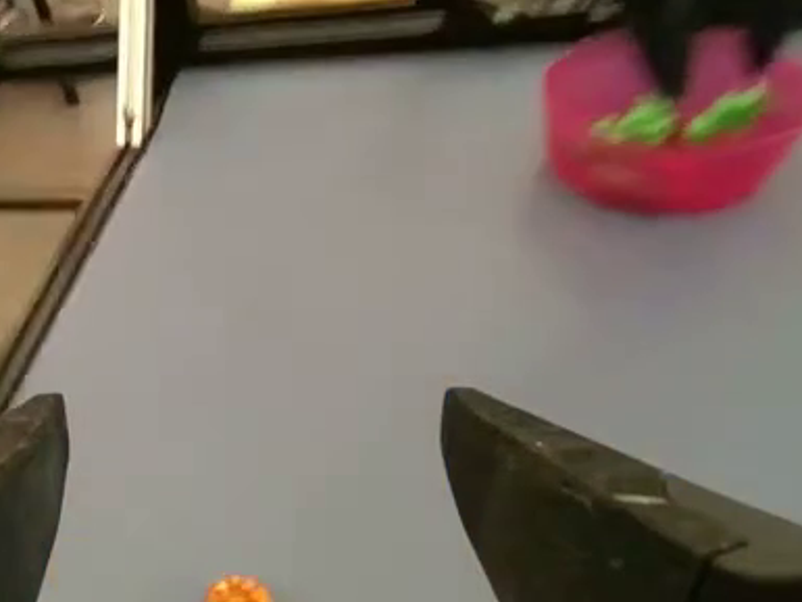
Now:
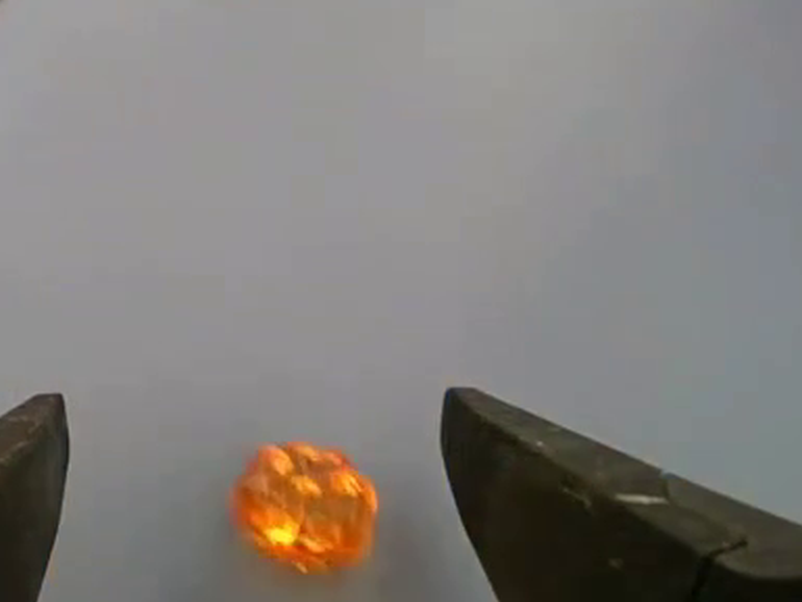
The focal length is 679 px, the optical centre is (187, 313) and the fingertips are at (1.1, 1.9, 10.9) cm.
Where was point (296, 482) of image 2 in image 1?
[232, 599]
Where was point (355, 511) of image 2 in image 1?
out of view
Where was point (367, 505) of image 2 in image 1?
out of view
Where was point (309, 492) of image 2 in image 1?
out of view
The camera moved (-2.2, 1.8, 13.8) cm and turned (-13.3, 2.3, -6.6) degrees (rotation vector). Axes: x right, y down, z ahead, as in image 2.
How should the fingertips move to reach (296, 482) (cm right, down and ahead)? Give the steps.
Same point in image 1: (232, 599)
Lens distortion: small
Without the rotation = (232, 599) rotated by (13.3, -2.3, 6.6) degrees = (180, 429)
Disparity in x = 180 - 296 = -116 px
Pixels from centre = 180 - 187 = -7 px
Depth = (focal length * move right - pixels from centre * move ahead) / disparity = (679 * (-2.2) - (-7) * 13.8) / (-116) = (-1493.8 - (-96.6)) / (-116) = -1397.2 / (-116) = 12.0 cm
Right of the camera = (x - centre x) * depth / focal length = (296 - 187) * 12.0 / 679 = 1.9 cm
Down from the camera = (y - centre y) * depth / focal length = (482 - 313) * 12.0 / 679 = 3.0 cm
From the fingertips = (right, down, depth) - fingertips = (1.9, 3.0, 12.0) - (1.1, 1.9, 10.9) = (0.8, 1.1, 1.1) cm
Between the fingers? maybe
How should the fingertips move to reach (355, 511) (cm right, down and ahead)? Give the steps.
Same point in image 1: out of view, so can't triangulate
Depth ~ 11.3 cm
Right of the camera = (x - centre x) * depth / focal length = (355 - 187) * 11.3 / 679 = 2.8 cm
Down from the camera = (y - centre y) * depth / focal length = (511 - 313) * 11.3 / 679 = 3.3 cm
From the fingertips = (right, down, depth) - fingertips = (2.8, 3.3, 11.3) - (1.1, 1.9, 10.9) = (1.7, 1.4, 0.4) cm
Between the fingers? maybe
